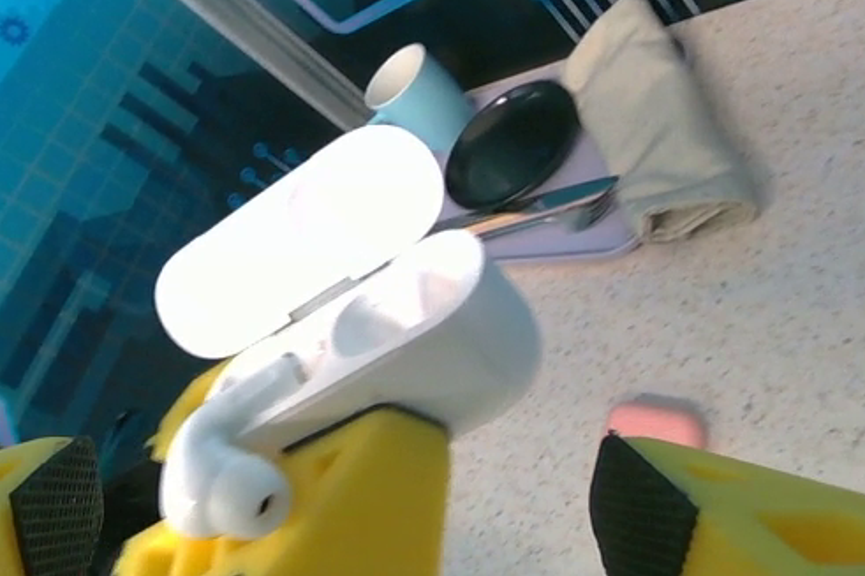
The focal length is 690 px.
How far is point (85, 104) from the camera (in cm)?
73.1
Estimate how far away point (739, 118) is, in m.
0.508
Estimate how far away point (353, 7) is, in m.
0.775
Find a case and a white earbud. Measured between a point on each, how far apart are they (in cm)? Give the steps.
Case: pixel (328, 272), depth ≈ 12.2 cm
White earbud: pixel (219, 490), depth ≈ 10.1 cm
Gap across the image ≈ 3.4 cm
Depth gap = 12.2 - 10.1 = 2.1 cm
Straight-line distance = √(gap across the image² + depth gap²) = √(3.4² + 2.1²) = 4.0 cm
